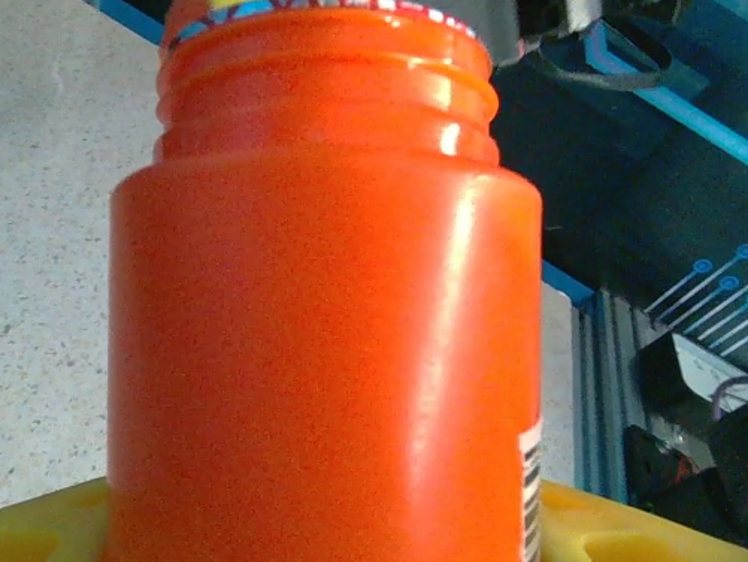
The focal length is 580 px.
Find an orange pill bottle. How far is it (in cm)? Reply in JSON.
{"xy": [318, 383], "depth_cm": 4.9}
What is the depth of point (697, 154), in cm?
58.6
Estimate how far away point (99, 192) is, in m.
0.465
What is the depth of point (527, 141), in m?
0.636
